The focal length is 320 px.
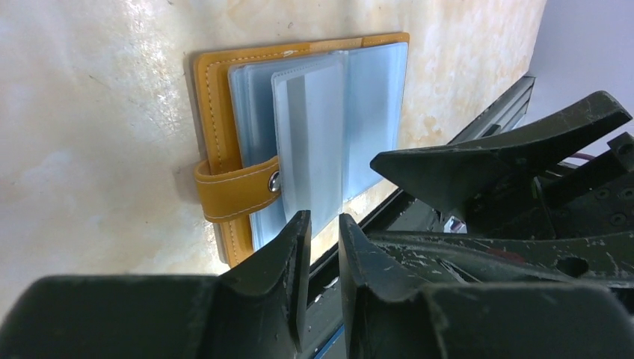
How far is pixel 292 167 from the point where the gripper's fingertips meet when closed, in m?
0.028

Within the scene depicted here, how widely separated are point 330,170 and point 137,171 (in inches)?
3.73

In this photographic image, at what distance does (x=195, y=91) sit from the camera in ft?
0.403

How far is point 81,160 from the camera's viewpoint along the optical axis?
0.333ft

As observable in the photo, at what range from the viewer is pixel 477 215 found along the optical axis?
7.86 inches

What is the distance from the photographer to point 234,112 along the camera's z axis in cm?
12.9

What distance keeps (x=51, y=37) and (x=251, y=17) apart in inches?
2.68

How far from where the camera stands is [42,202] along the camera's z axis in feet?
0.319

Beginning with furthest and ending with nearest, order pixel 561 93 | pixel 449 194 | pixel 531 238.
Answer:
1. pixel 561 93
2. pixel 449 194
3. pixel 531 238

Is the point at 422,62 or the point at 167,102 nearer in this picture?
the point at 167,102

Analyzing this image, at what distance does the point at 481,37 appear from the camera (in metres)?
0.333

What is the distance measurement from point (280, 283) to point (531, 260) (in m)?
0.102

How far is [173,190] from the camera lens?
0.129 metres

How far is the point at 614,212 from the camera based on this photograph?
13.9 centimetres

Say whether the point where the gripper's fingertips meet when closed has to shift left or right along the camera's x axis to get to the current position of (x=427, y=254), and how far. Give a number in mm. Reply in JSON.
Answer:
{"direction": "right", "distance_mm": 45}

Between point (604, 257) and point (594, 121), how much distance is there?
7.4 centimetres

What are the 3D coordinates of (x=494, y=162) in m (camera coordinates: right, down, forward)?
(0.093, -0.009, 0.174)

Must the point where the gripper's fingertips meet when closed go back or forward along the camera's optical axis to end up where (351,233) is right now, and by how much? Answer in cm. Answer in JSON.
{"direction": "back", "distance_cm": 3.8}

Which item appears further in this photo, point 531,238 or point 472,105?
point 472,105

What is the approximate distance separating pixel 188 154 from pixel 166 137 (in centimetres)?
1.1

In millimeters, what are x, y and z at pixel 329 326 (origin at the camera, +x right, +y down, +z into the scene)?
(6, 124, 272)

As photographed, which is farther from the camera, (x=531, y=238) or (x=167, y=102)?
(x=531, y=238)

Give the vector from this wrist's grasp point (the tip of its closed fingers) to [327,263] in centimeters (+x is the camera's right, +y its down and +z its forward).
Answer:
(0.4, 4.6, 10.2)

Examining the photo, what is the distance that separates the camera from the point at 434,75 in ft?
0.910

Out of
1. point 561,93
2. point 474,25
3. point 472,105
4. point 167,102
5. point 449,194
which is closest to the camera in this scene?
point 167,102

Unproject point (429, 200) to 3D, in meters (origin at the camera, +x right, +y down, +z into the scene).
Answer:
(0.067, 0.013, 0.202)

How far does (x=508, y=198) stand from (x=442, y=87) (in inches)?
5.80
